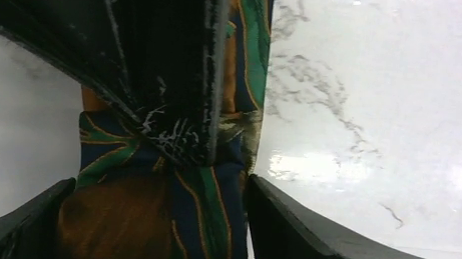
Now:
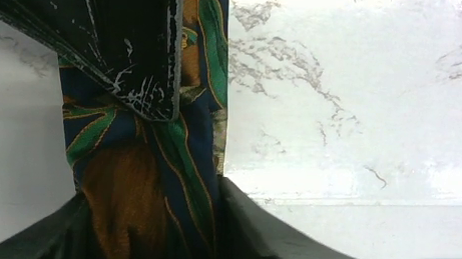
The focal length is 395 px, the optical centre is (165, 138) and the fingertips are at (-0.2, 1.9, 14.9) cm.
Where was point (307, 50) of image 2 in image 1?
[331, 73]
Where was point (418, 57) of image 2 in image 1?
[458, 91]
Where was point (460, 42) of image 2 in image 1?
out of view
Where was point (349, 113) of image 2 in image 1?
[371, 146]
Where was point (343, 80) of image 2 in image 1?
[369, 109]
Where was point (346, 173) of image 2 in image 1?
[359, 209]
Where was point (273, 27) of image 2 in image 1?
[296, 44]
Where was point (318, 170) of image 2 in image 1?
[329, 203]
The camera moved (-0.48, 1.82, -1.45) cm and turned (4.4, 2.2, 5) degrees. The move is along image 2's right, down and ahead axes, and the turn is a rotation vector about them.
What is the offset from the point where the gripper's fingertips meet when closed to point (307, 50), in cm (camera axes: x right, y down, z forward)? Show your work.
Same point in image 1: (331, 73)
Lens distortion: small
Without the rotation = (331, 73) rotated by (-4.4, -2.2, -5) degrees = (307, 91)
Disparity in y = 91 - 50 = 41 px
Pixels from centre = 91 - 138 = -47 px
Depth = (focal length * move down - pixels from centre * move ahead) / disparity = (395 * 1.82 - (-47) * (-1.45)) / 41 = (718.9 - 68.15) / 41 = 650.75 / 41 = 15.9 cm
Right of the camera = (x - centre x) * depth / focal length = (307 - 165) * 15.9 / 395 = 5.7 cm
Down from the camera = (y - centre y) * depth / focal length = (50 - 138) * 15.9 / 395 = -3.5 cm
Offset = (right, down, depth) - fingertips = (5.7, -3.5, 15.9) - (-0.2, 1.9, 14.9) = (5.9, -5.4, 1.0) cm
Between the fingers? no
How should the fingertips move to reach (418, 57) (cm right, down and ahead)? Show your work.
Same point in image 1: (458, 91)
Lens distortion: small
Without the rotation = (458, 91) rotated by (-4.4, -2.2, -5) degrees = (429, 99)
Disparity in y = 99 - 57 = 42 px
Pixels from centre = 99 - 138 = -39 px
Depth = (focal length * move down - pixels from centre * move ahead) / disparity = (395 * 1.82 - (-39) * (-1.45)) / 42 = (718.9 - 56.55) / 42 = 662.35 / 42 = 15.8 cm
Right of the camera: about 10.3 cm
Down from the camera: about -3.3 cm
Offset = (right, down, depth) - fingertips = (10.3, -3.3, 15.8) - (-0.2, 1.9, 14.9) = (10.5, -5.2, 0.9) cm
Between the fingers? no
